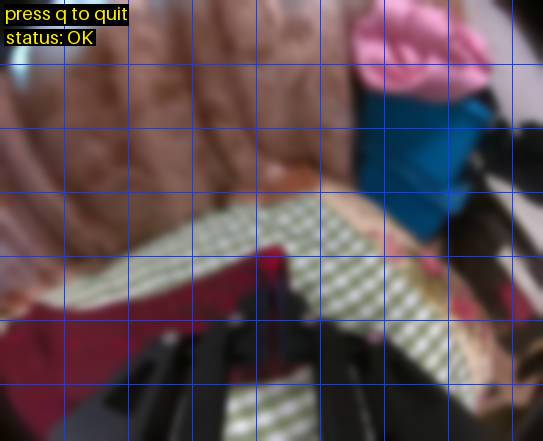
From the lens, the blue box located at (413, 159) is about 14 inches away.
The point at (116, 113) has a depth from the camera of 8 inches.
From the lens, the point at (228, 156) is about 13 inches away.
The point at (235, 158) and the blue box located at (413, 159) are 14 inches apart.
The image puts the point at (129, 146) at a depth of 10 inches.
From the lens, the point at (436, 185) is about 13 inches away.
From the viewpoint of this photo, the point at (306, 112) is 12 inches away.
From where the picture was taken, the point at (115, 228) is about 12 inches away.
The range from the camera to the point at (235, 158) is 14 inches.
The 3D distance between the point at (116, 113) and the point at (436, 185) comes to 23 inches.
